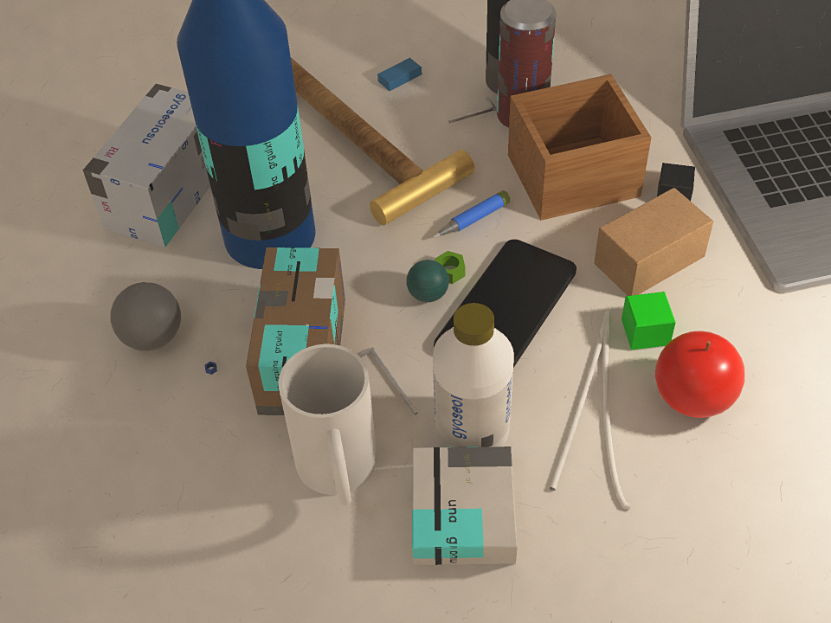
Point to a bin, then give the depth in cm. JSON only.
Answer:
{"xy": [572, 129], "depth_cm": 112.9}

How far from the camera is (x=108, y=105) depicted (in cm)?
120.8

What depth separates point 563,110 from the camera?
43.51 inches

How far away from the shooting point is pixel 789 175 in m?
1.094

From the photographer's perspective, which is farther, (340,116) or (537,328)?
(340,116)

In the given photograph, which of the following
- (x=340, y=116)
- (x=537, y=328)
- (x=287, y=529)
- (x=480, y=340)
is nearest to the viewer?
(x=480, y=340)

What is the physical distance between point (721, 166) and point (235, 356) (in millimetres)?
506

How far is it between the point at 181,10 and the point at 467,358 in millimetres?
689

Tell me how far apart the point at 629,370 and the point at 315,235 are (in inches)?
12.81

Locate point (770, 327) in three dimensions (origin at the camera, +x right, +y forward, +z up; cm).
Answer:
(31.3, 99.3, -1.4)

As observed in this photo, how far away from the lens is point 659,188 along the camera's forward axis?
107.5 centimetres

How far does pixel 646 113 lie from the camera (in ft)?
3.851

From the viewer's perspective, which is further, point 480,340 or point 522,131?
point 522,131

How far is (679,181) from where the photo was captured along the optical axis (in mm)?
1066

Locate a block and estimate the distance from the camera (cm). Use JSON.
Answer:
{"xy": [647, 320], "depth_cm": 95.7}

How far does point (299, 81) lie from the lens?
46.75 inches

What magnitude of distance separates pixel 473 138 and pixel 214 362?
1.215ft

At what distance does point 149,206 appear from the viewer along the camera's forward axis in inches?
40.64

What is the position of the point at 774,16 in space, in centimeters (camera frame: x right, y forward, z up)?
(34.8, 109.3, 28.7)
